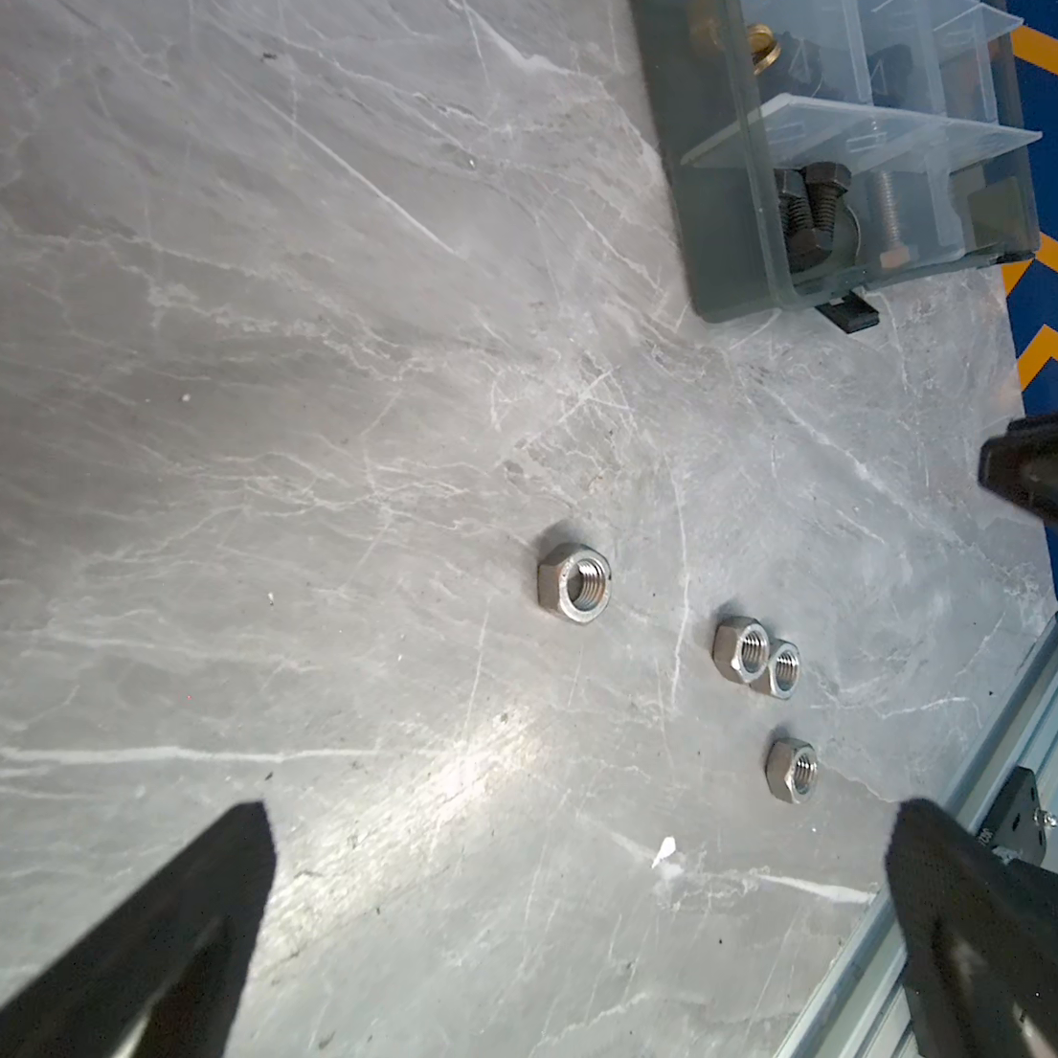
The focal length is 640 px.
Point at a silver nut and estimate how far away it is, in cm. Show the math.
Pixel: (572, 573)
Edges: (538, 583), (609, 583)
Size in the image = 609 - 538 = 71 px
Actual size ≈ 2.6 cm
Distance from the camera = focal length * actual size / size in the image = 640 * 2.6 / 71 = 23.4 cm
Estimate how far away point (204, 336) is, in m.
0.16
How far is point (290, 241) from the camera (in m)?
0.18
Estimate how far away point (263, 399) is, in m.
0.17
